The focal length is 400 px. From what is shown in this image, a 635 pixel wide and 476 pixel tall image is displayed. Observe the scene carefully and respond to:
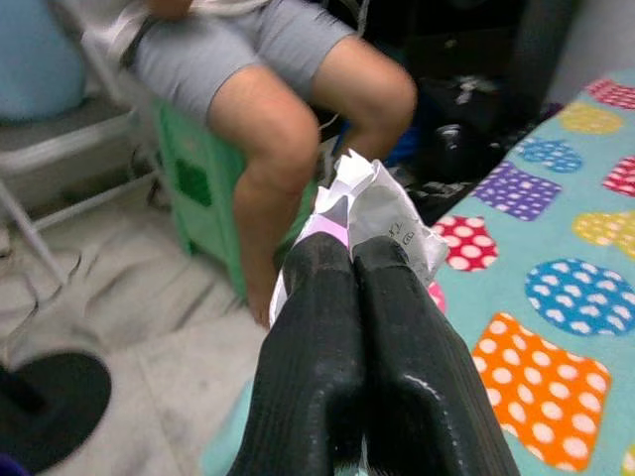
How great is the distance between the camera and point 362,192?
4.36 inches

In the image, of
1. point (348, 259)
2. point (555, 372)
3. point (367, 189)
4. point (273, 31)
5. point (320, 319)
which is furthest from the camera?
point (273, 31)

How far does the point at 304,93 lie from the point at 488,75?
1.600 ft

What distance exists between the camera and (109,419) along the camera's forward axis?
34.50 inches

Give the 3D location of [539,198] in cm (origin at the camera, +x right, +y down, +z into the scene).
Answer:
(36.4, -6.1, 65.8)

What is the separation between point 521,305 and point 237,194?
49.0 cm

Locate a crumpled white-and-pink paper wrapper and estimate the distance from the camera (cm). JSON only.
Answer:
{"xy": [372, 203], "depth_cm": 11.3}

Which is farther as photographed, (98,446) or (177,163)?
(177,163)

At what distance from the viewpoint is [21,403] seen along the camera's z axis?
816 mm

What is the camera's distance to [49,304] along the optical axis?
1116 mm

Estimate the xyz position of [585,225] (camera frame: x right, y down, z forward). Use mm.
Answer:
(406, -16, 607)

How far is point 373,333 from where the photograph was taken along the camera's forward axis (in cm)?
6.3

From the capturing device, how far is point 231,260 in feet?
3.44

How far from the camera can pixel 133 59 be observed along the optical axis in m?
0.70

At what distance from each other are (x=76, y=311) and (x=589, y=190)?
3.968 ft

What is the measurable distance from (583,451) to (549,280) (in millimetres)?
219

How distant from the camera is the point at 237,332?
1.02 meters

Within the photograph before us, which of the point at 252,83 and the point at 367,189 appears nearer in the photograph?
the point at 367,189
